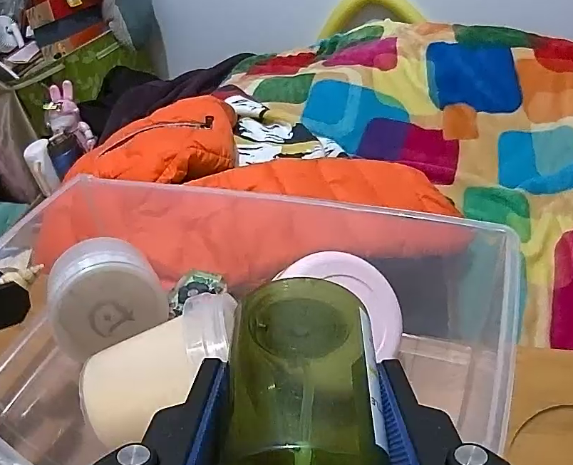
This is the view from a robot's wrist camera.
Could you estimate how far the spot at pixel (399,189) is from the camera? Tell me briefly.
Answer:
Roughly 38.4 centimeters.
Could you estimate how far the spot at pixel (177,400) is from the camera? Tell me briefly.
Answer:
Roughly 14.4 centimeters.
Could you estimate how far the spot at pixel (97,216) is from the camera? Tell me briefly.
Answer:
Roughly 27.1 centimeters.
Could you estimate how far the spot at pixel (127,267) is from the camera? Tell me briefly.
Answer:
Roughly 20.1 centimeters.
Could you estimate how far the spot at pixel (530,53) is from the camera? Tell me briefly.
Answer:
Roughly 57.4 centimeters.
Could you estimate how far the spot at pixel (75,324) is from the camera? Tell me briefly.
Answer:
Roughly 19.9 centimeters.
